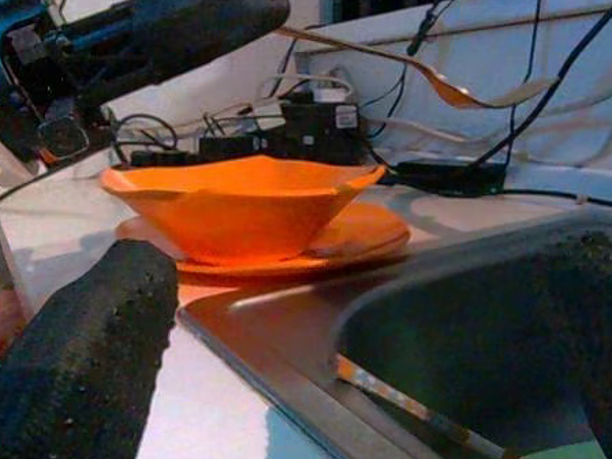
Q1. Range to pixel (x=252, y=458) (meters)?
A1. 0.181 m

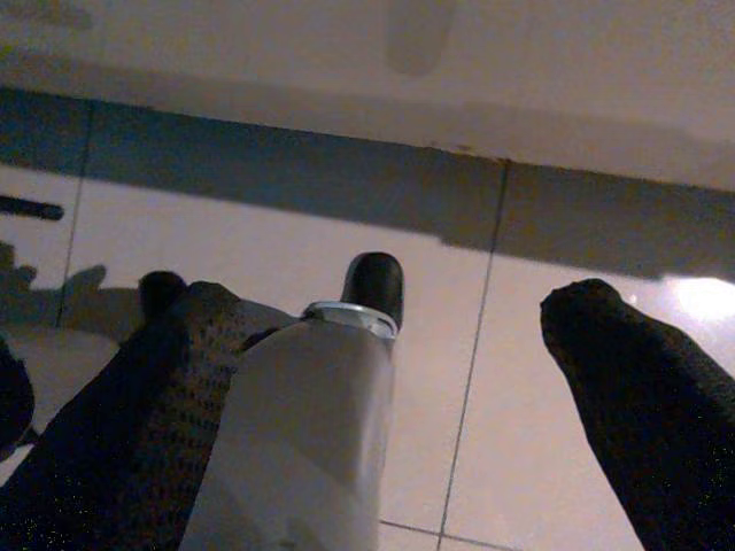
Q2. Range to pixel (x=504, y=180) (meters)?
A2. 0.574 m

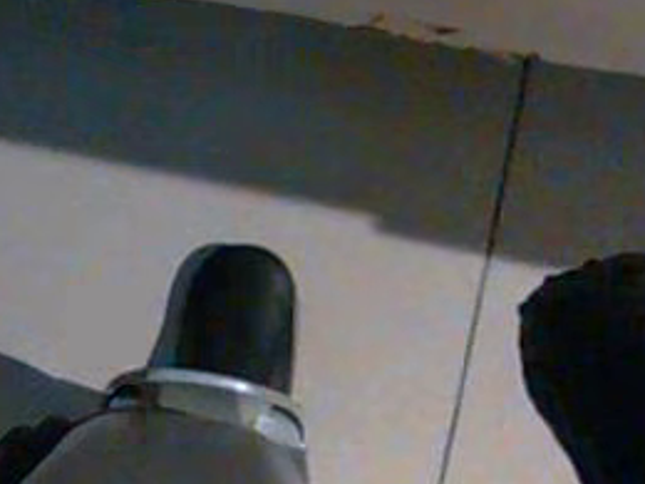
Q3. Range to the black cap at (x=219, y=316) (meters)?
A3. 0.557 m

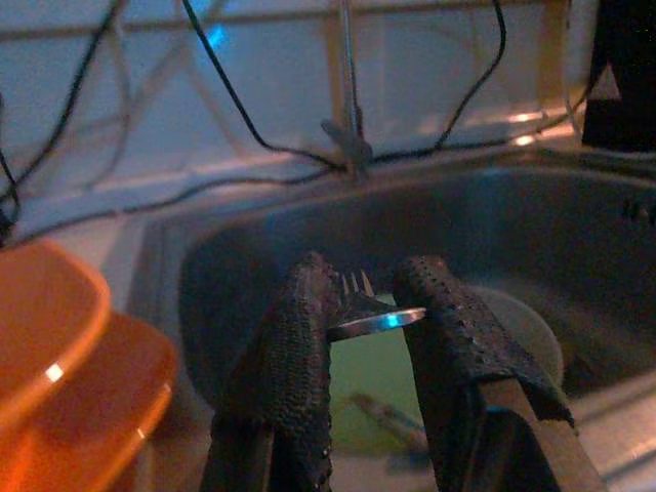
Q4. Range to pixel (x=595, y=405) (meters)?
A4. 0.165 m

